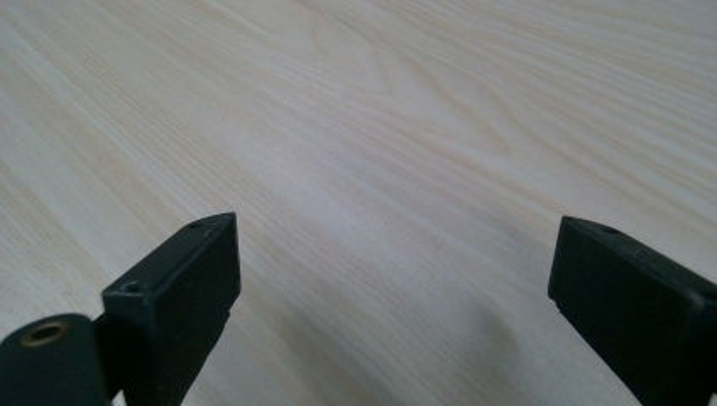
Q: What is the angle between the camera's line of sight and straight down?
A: About 29 deg.
